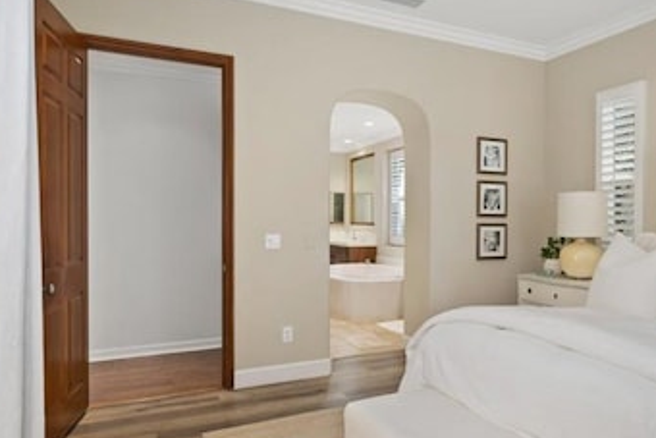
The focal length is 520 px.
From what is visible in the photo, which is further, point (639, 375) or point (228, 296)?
point (228, 296)

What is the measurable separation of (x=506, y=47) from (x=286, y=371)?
3.42 m

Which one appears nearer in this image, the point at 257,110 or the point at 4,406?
the point at 4,406

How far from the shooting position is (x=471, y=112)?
453 centimetres

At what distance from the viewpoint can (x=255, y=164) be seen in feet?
12.8

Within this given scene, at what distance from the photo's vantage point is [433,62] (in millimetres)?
4389

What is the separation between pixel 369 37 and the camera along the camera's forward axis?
4.20 metres

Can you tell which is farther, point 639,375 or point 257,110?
point 257,110

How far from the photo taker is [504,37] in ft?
14.8

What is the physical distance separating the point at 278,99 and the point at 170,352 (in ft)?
8.73

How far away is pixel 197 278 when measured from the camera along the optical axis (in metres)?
5.26

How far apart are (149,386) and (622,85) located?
4353 mm

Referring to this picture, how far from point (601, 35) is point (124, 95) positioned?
165 inches

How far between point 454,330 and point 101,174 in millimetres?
3682

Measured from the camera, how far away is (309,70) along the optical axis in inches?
159

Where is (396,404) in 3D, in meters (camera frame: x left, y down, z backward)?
(-0.33, 0.85, -2.31)

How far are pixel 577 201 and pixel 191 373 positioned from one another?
3403 mm

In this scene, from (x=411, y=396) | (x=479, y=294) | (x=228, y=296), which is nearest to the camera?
(x=411, y=396)

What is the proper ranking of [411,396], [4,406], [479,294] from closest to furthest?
[4,406], [411,396], [479,294]

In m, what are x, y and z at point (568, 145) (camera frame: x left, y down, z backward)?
(-2.22, -0.68, -4.46)

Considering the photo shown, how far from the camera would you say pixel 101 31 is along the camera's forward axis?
3.58 m

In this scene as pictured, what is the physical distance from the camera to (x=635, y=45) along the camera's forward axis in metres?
3.78

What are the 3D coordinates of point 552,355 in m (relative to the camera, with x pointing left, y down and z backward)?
(-0.89, 0.54, -1.89)
